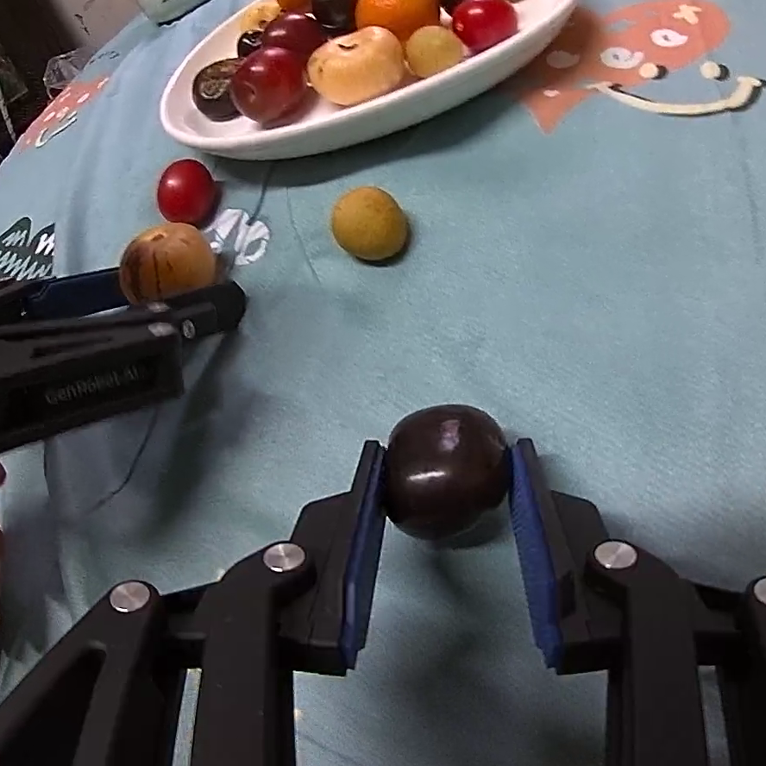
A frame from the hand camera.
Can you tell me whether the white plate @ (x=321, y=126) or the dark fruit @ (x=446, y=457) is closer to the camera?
the dark fruit
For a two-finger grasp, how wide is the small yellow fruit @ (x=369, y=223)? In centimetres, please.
about 2.5 cm
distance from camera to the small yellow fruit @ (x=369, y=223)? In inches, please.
about 6.9 in
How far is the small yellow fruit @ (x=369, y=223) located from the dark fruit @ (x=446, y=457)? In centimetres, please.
about 9.4 cm
